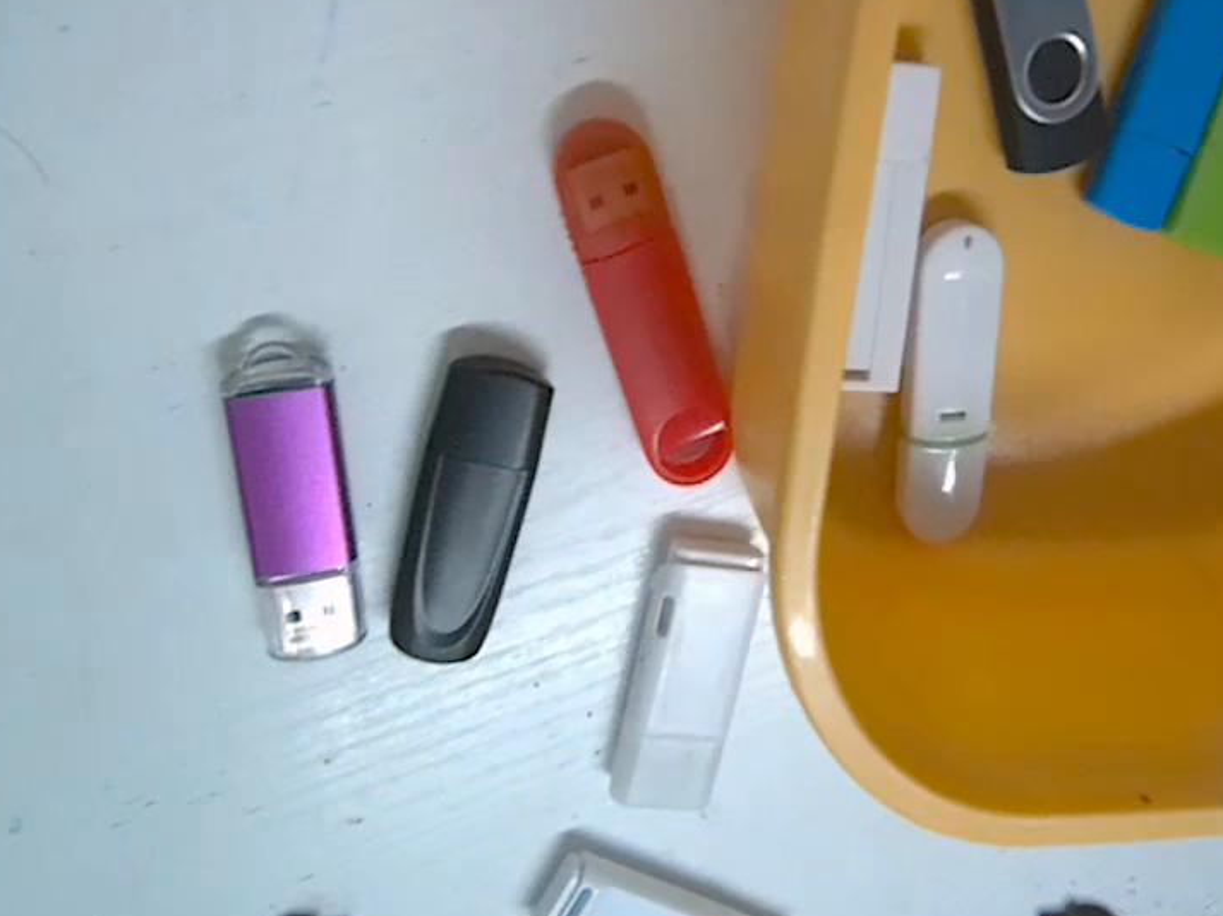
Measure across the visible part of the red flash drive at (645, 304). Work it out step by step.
Real size ≈ 6.5 cm
Edge pixels: (587, 120), (703, 483)
Size in the image = sqrt((703 - 587)^2 + (483 - 120)^2) = 381 px
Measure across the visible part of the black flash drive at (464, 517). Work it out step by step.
Real size ≈ 5.4 cm
Edge pixels: (428, 661), (504, 358)
Size in the image = sqrt((504 - 428)^2 + (661 - 358)^2) = 312 px
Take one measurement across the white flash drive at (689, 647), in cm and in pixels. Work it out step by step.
Real size ≈ 5.6 cm
Edge pixels: (652, 809), (720, 518)
Size in the image = sqrt((720 - 652)^2 + (809 - 518)^2) = 299 px
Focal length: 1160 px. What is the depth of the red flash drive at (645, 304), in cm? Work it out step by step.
Depth = focal length * real size / size in the image = 1160 * 6.5 / 381 = 19.8 cm
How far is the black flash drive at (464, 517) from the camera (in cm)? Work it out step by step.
Depth = focal length * real size / size in the image = 1160 * 5.4 / 312 = 20.1 cm
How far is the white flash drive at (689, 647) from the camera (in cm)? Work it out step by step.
Depth = focal length * real size / size in the image = 1160 * 5.6 / 299 = 21.7 cm
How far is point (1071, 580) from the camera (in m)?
0.24
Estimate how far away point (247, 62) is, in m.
0.18
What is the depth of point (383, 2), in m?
0.18
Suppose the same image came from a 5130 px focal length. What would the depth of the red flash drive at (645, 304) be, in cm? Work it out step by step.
Depth = focal length * real size / size in the image = 5130 * 6.5 / 381 = 87.5 cm
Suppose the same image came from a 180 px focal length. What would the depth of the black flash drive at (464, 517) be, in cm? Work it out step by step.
Depth = focal length * real size / size in the image = 180 * 5.4 / 312 = 3.1 cm
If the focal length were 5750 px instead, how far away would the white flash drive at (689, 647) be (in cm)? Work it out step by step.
Depth = focal length * real size / size in the image = 5750 * 5.6 / 299 = 107.7 cm
